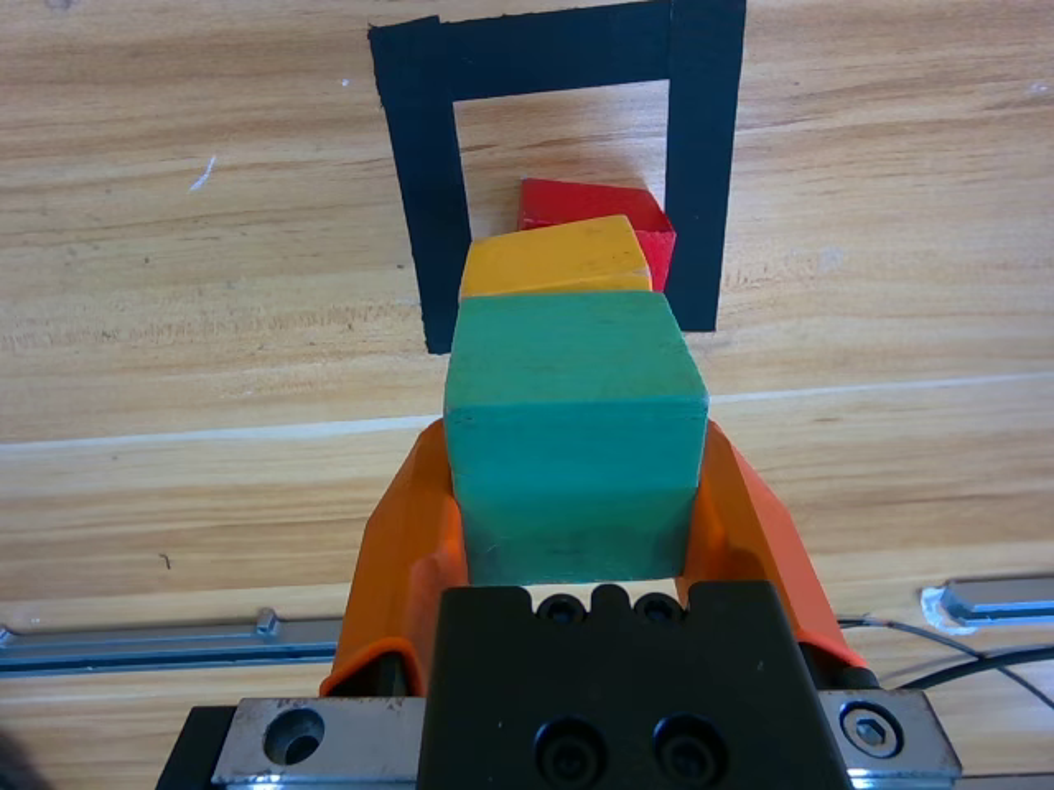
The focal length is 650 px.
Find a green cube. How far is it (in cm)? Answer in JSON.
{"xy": [572, 430], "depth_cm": 10.3}
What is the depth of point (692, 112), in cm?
18.8
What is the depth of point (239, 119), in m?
0.19
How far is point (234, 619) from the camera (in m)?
0.32
